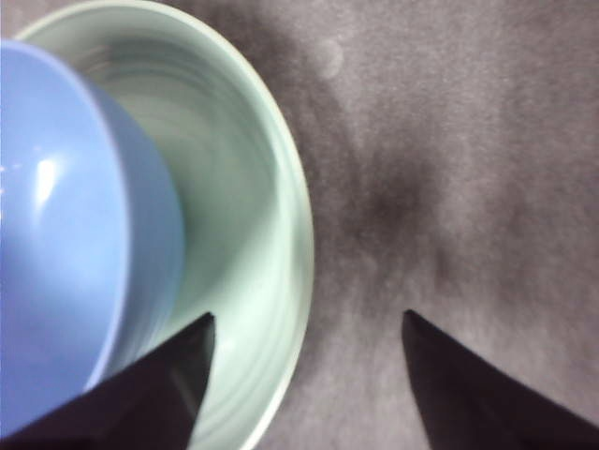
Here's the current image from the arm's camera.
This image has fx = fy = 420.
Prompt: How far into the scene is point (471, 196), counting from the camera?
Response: 14.4cm.

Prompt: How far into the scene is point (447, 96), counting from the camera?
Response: 14.8cm.

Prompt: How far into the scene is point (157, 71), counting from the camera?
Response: 19.5cm.

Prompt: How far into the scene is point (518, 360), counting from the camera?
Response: 13.6cm.

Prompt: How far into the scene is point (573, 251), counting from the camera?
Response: 13.2cm.

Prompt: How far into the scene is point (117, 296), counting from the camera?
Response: 11.2cm.

